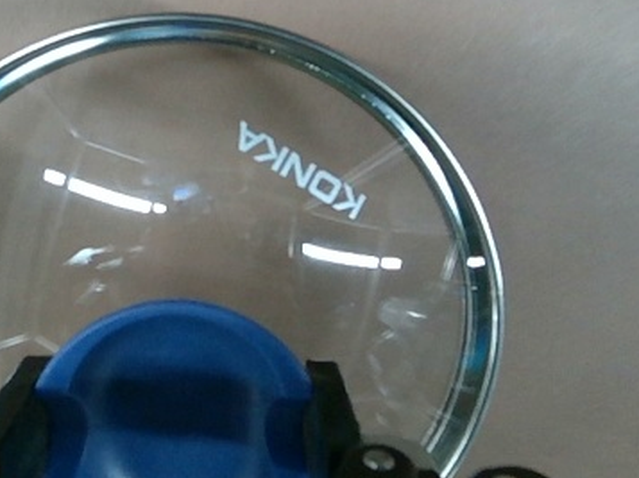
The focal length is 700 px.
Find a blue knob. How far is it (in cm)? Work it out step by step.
Position in the image: (174, 428)
Opposite edges: (50, 439), (305, 435)
Size in pixels = √((305 − 50)² + (439 − 435)²) = 255 px
True size ≈ 5.0 cm
Depth = focal length × true size / size in pixels = 700 × 5.0 / 255 = 13.7 cm
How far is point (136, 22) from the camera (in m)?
0.171
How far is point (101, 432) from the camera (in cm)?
13.4
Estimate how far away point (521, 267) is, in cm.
24.5
